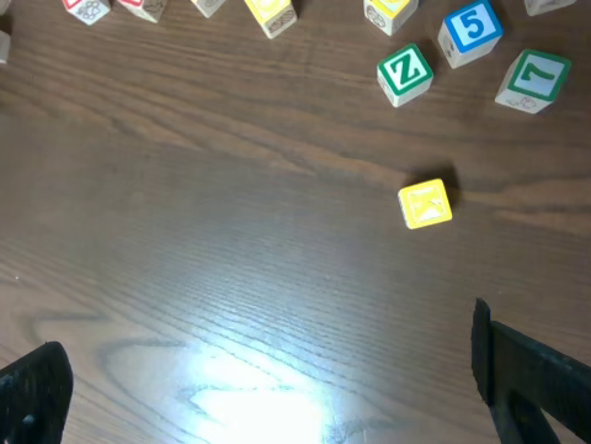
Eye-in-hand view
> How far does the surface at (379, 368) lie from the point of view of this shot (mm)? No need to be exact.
About 332 mm.
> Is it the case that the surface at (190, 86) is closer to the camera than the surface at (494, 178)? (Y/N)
N.
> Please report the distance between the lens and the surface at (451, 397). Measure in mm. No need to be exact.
About 322 mm.
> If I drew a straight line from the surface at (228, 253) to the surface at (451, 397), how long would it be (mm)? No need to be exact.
About 214 mm.
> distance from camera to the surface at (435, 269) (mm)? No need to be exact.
About 323 mm.
